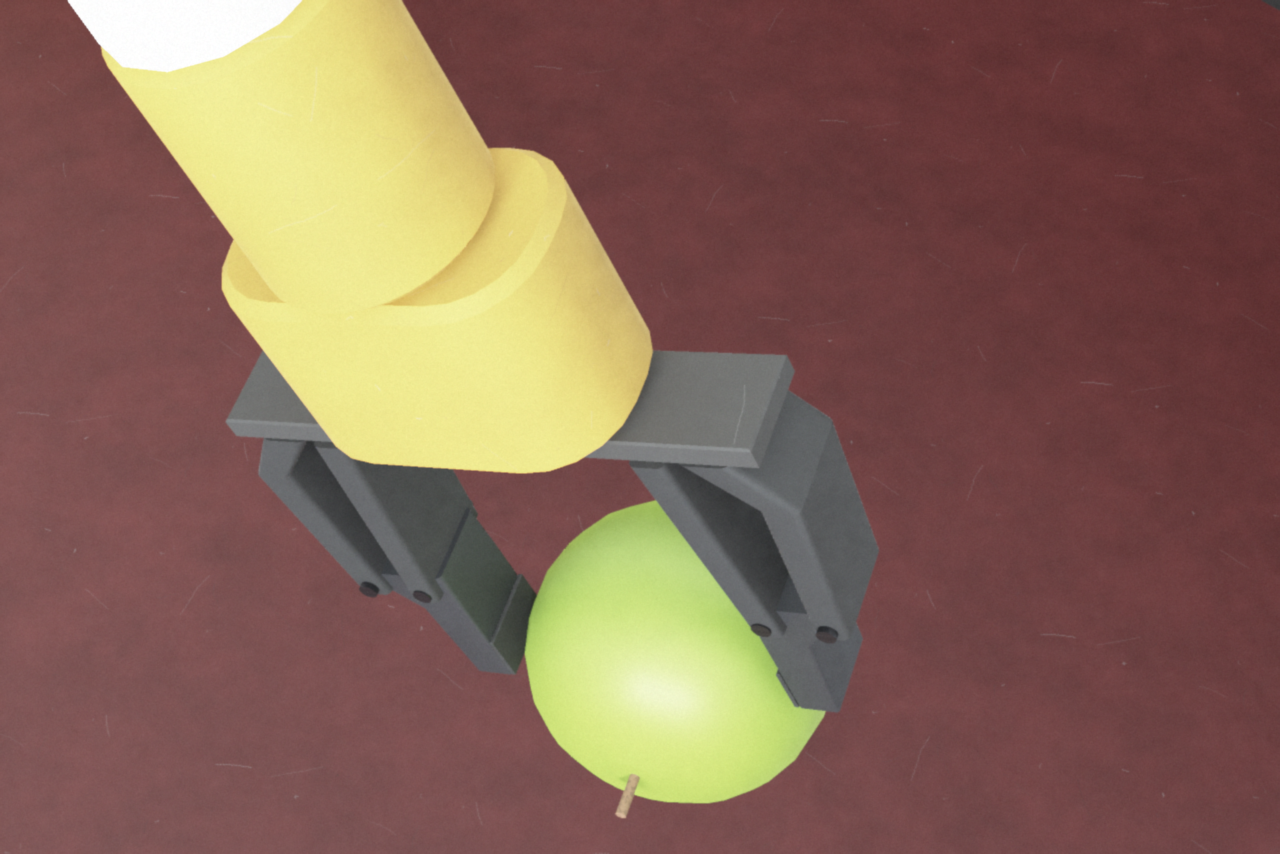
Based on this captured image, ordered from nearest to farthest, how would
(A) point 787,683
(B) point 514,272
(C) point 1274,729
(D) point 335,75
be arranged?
(D) point 335,75
(B) point 514,272
(A) point 787,683
(C) point 1274,729

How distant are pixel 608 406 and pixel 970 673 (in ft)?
4.333

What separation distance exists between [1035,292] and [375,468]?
1.578 m

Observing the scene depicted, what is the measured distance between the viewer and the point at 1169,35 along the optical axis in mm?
2273

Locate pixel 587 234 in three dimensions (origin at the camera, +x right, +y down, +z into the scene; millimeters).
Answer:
(-10, -36, 422)

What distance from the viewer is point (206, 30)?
35.9 centimetres

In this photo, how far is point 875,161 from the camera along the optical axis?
6.956 ft

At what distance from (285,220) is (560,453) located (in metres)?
0.075

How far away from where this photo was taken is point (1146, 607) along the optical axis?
176.5cm

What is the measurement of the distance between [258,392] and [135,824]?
46.32 inches

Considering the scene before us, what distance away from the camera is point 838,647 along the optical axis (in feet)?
1.642

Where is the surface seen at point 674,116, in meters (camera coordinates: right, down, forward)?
(0.033, -0.295, 2.154)

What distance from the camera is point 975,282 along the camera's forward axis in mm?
2012

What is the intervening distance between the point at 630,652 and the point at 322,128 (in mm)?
170

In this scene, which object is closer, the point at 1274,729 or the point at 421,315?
the point at 421,315

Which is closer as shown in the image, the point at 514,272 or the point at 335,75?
the point at 335,75

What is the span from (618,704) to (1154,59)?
1.860 meters

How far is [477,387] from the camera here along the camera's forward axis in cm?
41.9

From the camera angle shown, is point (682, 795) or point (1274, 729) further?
point (1274, 729)

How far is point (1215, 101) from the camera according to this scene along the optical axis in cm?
220.3

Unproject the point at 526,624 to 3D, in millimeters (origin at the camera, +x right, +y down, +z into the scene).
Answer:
(-27, 48, 548)

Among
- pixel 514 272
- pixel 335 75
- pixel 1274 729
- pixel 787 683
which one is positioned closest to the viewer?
pixel 335 75

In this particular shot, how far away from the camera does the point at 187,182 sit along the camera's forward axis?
2061 mm
